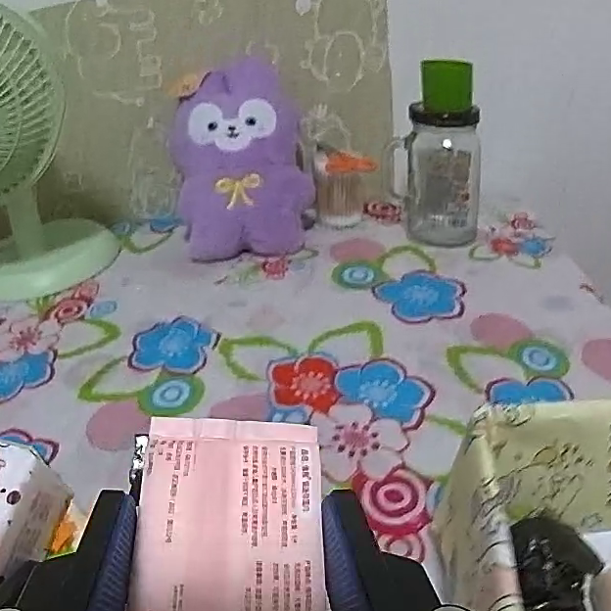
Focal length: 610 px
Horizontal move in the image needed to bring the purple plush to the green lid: right.
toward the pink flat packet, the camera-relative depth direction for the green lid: closer
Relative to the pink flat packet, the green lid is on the right in the image.
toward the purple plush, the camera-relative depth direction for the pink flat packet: farther
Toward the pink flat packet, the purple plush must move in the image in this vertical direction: down.
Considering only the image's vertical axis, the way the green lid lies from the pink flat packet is up.
